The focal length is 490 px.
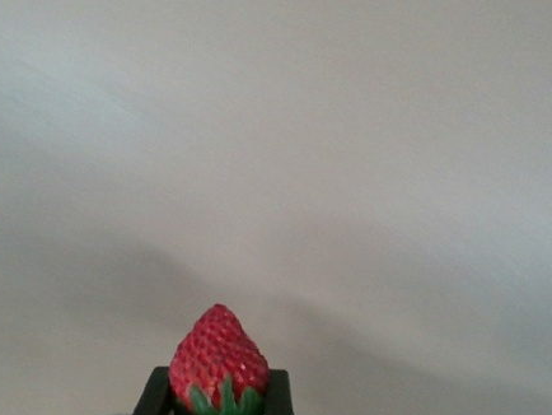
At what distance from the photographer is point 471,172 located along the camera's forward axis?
0.716ft

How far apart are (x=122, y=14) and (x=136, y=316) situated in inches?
5.40

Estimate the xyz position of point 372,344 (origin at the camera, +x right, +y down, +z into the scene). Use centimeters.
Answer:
(4.3, 6.2, 22.3)

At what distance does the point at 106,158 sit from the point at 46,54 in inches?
2.16

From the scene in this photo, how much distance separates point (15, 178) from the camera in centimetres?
22.5

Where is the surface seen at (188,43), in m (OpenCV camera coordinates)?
(-0.039, -0.072, 0.220)

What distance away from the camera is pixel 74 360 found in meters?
0.227

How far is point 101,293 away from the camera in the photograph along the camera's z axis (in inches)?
8.89

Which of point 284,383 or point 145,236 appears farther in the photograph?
point 145,236

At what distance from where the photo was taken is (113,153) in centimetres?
22.3

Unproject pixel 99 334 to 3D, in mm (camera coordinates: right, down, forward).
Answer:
(-83, 60, 226)

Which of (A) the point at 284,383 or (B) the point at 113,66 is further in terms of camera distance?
(B) the point at 113,66

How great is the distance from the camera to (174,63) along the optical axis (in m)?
0.220

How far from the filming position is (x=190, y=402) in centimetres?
13.6

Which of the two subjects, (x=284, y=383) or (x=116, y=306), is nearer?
(x=284, y=383)

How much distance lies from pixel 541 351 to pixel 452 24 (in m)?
0.148

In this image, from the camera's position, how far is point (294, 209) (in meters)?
0.221

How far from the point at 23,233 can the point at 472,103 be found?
0.211 metres

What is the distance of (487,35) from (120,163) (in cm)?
16.9

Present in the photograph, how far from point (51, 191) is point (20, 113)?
0.038 metres

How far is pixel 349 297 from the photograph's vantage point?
222 mm
